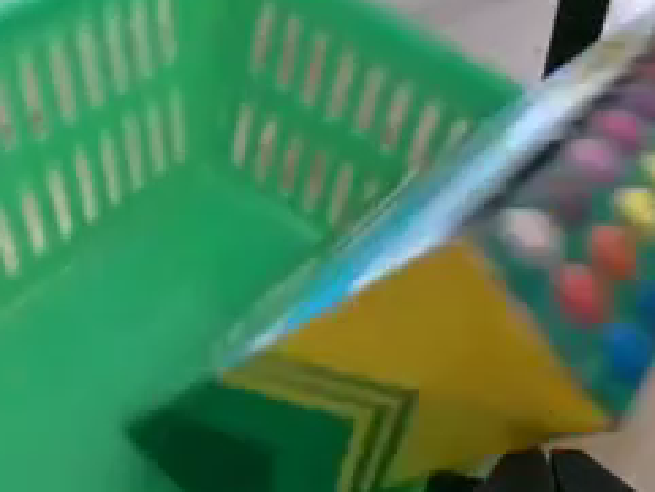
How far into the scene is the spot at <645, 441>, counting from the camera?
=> Its depth is about 6.9 in.
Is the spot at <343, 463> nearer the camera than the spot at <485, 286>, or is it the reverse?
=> The closer one is the spot at <485, 286>.
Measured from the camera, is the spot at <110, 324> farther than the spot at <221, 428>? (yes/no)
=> Yes
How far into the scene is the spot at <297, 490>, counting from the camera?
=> About 5.7 in from the camera.
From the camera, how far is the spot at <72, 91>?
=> 7.8 in.
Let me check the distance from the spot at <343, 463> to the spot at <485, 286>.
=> It comes to 1.8 in.
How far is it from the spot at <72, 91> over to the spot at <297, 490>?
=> They're about 4.0 in apart.
